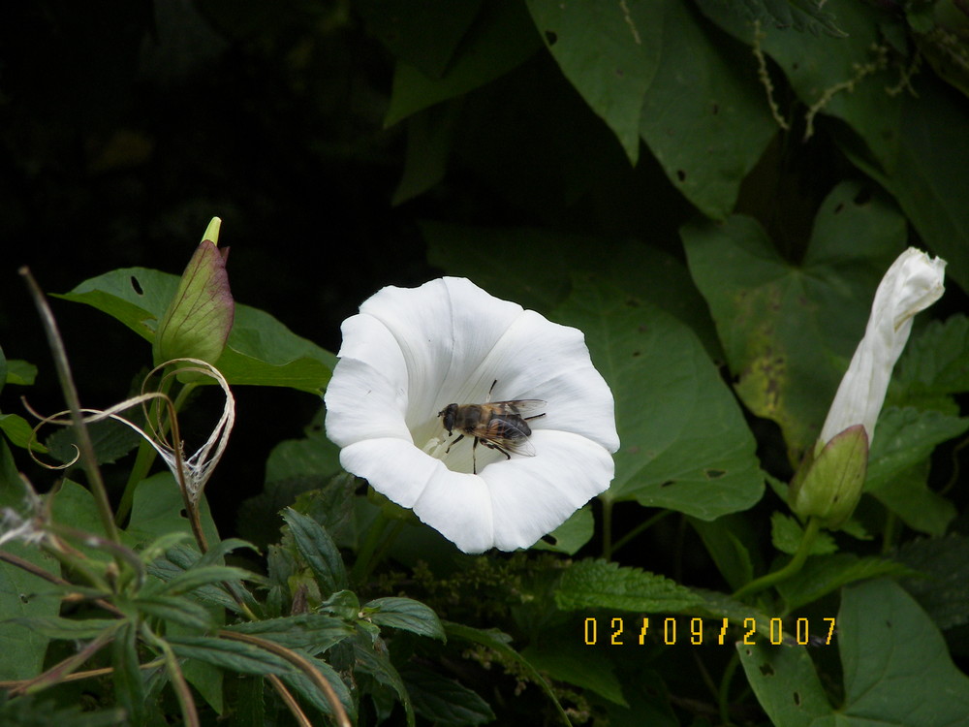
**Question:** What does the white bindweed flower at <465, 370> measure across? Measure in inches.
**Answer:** 1.9 in

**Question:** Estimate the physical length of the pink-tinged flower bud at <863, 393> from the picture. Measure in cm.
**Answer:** 5.2 cm

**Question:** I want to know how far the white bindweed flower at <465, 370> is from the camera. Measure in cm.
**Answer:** 23.0 cm

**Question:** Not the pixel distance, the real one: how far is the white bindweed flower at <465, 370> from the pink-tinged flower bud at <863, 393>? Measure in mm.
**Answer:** 74 mm

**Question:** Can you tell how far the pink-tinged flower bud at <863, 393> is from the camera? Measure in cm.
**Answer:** 24.3 cm

